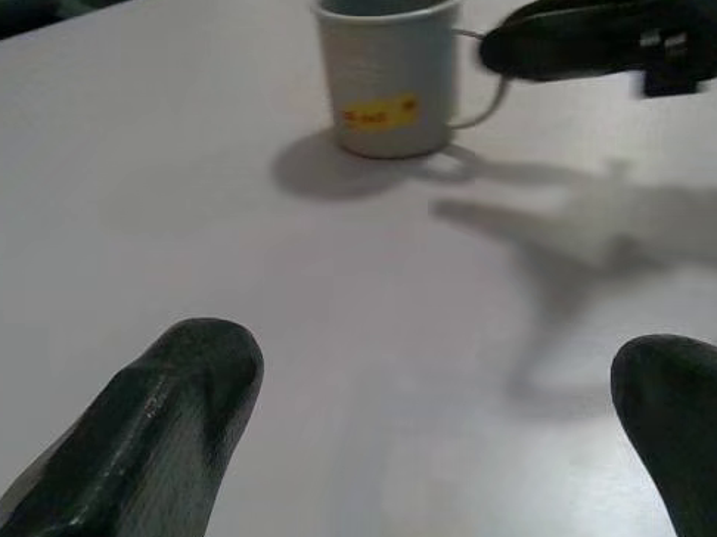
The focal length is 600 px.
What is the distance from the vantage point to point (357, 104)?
32.9 centimetres

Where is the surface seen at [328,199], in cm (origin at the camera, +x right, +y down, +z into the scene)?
(-1.6, -3.6, 32.1)

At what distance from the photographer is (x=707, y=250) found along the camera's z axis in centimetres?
25.2

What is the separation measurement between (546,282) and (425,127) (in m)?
0.13

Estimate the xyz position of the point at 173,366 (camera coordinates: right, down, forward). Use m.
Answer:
(-0.024, 0.013, 0.078)

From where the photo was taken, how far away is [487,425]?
19.9 centimetres

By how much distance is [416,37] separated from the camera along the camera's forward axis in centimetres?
30.1

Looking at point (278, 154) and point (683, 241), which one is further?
point (278, 154)

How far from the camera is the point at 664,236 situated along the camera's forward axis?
261 millimetres

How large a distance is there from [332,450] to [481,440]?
0.05 meters

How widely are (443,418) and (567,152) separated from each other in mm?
185

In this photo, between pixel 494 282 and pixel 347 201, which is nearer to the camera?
pixel 494 282

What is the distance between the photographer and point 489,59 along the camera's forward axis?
10.90 inches

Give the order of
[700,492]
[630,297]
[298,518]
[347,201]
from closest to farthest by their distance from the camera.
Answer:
[700,492] → [298,518] → [630,297] → [347,201]

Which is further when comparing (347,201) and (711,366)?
(347,201)

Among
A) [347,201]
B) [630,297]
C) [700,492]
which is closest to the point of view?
[700,492]

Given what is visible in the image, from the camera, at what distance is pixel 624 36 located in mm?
234

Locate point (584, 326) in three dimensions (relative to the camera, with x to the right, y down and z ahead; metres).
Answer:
(0.088, 0.023, 0.228)

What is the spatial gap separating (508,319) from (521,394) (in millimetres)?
38

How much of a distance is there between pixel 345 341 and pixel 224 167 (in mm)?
168

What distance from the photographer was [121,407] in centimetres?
6.9

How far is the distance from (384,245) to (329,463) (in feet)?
0.39

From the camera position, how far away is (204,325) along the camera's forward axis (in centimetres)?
9.5
